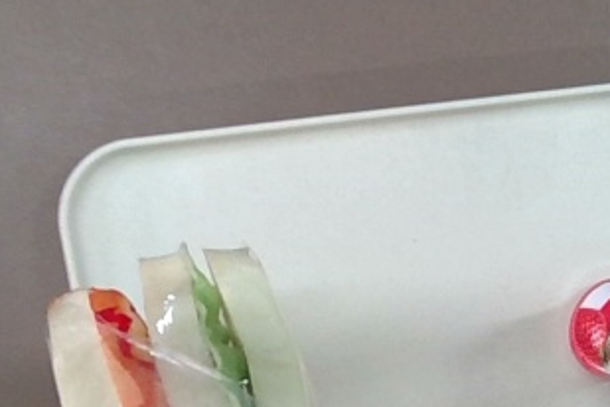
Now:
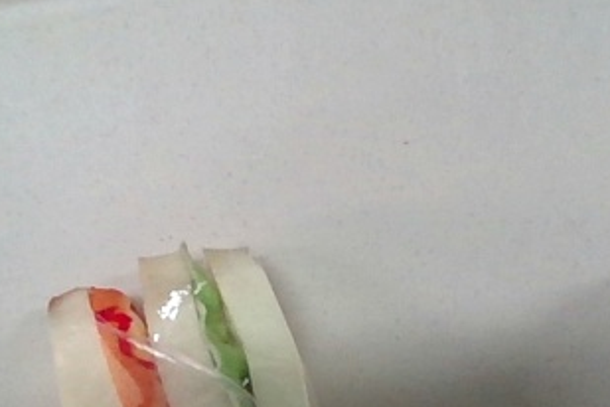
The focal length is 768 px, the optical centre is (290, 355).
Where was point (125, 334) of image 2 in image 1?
moved
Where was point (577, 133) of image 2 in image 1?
[507, 236]
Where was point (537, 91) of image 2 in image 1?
[487, 212]
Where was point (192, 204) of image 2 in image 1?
[293, 269]
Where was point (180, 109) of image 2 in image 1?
[290, 215]
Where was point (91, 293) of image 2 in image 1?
moved
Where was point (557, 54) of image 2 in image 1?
[499, 192]
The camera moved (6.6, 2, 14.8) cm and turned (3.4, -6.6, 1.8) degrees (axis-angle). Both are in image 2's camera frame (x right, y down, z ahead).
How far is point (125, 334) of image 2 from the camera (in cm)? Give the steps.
Same point in image 1: it moved, so can't triangulate
Depth ≈ 16.5 cm
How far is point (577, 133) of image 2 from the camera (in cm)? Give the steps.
Same point in image 1: (507, 236)
Lens distortion: small
Without the rotation = (507, 236) rotated by (-3.4, 6.6, -1.8) degrees = (601, 270)
Shift in y = 270 - 133 = 137 px
Pixels from centre = 270 - 355 = -85 px
Depth = (focal length · move down - pixels from centre · move ahead) / shift = (768 · 2 - (-85) · 14.8) / 137 = (1536 - (-1258)) / 137 = 2794 / 137 = 20.4 cm
